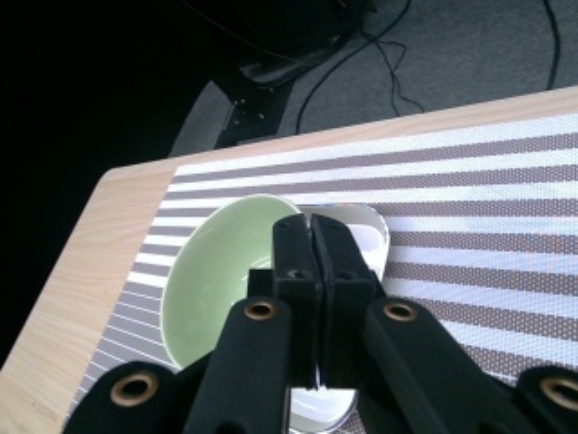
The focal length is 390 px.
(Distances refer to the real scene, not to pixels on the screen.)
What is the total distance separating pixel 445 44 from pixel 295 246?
136.1 centimetres

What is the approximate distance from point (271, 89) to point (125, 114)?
0.62m

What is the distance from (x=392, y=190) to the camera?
0.29m

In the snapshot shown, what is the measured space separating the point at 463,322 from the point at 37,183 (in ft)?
3.79

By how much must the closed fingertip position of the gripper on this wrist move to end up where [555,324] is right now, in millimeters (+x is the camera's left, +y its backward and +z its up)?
(-129, -88, -47)

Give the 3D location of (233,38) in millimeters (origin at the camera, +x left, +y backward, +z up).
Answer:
(236, -1655, 757)

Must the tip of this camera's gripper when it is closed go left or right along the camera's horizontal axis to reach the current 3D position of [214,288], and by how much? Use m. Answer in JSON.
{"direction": "left", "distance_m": 0.058}

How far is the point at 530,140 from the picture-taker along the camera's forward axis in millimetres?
254

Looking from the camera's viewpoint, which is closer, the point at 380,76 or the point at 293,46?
the point at 380,76

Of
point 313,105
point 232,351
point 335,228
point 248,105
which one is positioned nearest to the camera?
point 232,351

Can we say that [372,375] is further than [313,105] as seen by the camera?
No

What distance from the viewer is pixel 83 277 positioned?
0.48 metres

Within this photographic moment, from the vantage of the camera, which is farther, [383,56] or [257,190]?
[383,56]

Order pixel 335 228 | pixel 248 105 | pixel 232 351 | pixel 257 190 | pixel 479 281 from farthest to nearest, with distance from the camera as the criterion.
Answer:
pixel 248 105 → pixel 257 190 → pixel 479 281 → pixel 335 228 → pixel 232 351

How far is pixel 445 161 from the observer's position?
0.28 metres

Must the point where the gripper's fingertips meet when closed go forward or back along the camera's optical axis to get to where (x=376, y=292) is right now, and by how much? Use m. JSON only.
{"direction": "back", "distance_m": 0.032}

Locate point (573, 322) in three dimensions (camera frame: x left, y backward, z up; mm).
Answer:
(-138, -197, -51)

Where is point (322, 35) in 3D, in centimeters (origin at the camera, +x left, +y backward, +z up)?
(-13.0, -154.8, 71.4)

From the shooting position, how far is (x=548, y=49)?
3.384 feet

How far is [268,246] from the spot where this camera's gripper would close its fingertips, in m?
0.18

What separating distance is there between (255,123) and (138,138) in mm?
463

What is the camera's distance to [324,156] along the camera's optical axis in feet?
1.14

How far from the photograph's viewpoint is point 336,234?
0.10 m

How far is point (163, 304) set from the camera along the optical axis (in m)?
0.26

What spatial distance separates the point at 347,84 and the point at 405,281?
1.27 meters

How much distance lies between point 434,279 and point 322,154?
15.2cm

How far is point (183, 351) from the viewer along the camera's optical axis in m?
0.24
